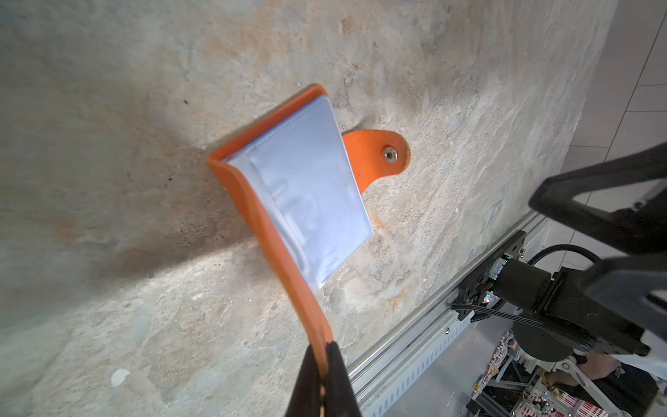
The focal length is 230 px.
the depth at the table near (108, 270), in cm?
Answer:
9.9 centimeters
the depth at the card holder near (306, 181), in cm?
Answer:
13.1 centimeters
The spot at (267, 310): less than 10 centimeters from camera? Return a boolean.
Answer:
False
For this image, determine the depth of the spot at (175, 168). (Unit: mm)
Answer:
101 millimeters
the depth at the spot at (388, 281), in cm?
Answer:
23.0 centimeters
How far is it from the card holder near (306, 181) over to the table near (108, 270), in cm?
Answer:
9.7 centimeters
